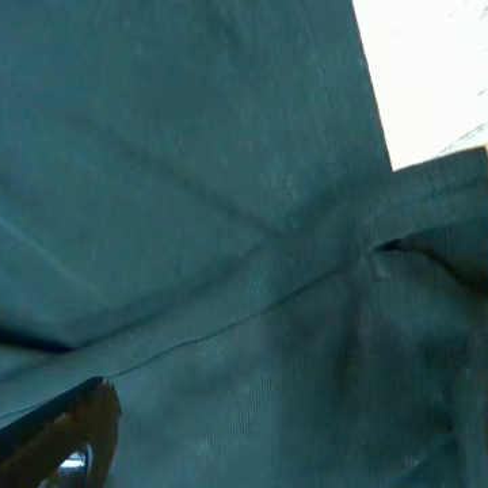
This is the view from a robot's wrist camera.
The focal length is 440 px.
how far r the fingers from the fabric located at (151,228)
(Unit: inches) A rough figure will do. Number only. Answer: 5
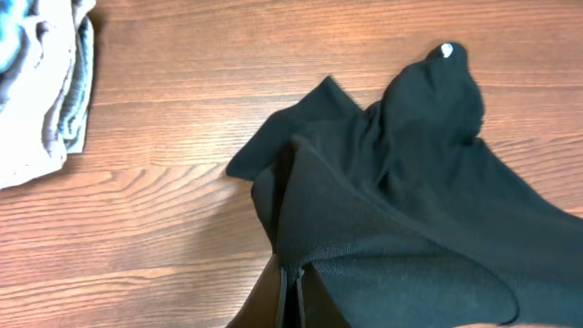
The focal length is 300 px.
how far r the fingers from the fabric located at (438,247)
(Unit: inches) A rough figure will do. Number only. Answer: 14
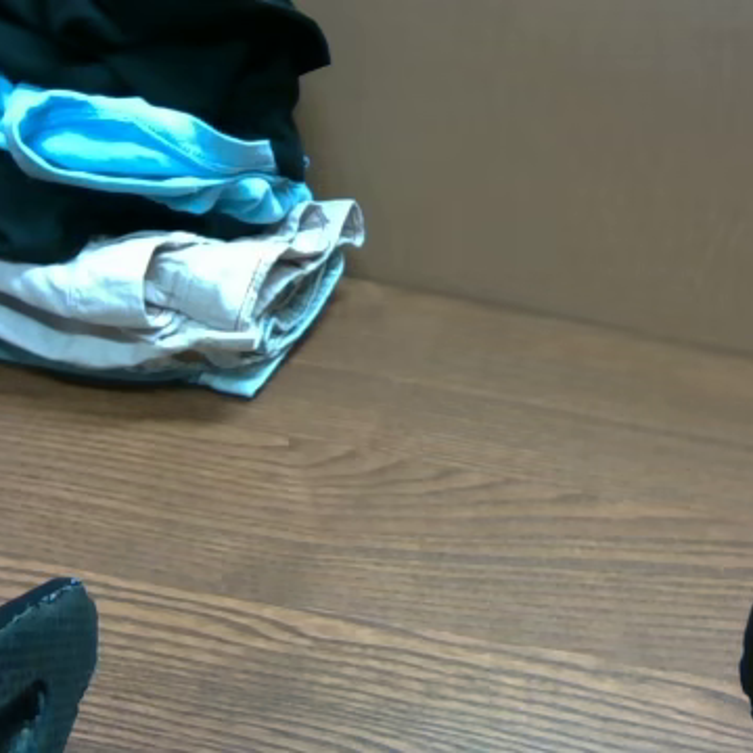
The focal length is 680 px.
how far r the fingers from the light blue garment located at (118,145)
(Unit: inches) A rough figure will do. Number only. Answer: 13
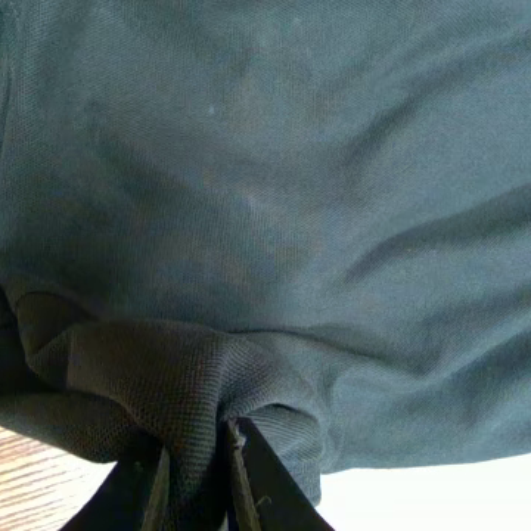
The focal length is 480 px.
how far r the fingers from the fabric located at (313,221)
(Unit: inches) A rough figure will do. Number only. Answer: 5
